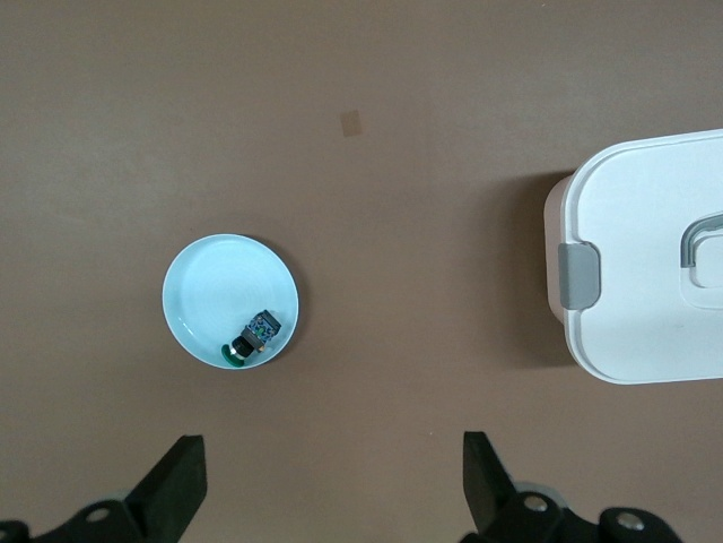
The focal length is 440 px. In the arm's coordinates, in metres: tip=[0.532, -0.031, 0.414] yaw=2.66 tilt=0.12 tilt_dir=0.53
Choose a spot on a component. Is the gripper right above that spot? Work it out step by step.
Component: pixel (255, 336)
Where the gripper would land: (377, 263)
Gap right in the image ≈ -0.158 m
Gap up in the image ≈ -0.089 m
Image right, in the arm's axes = (cos(yaw), sin(yaw)) = (cos(2.66), sin(2.66)) = (-0.886, 0.463)
Image up, in the arm's axes = (-sin(yaw), cos(yaw)) = (-0.463, -0.886)
Move = gap right × image right + gap up × image up = -0.158 × (-0.886, 0.463) + (-0.089) × (-0.463, -0.886) = (0.181, 0.006) m
New position = tip + move = (0.532, -0.031) + (0.181, 0.006) = (0.713, -0.025) m
Length of the move = √(0.181² + 0.006²) = 0.181 m
Lined up (within 0.02 m)? 0.181 ≥ 0.02, so no
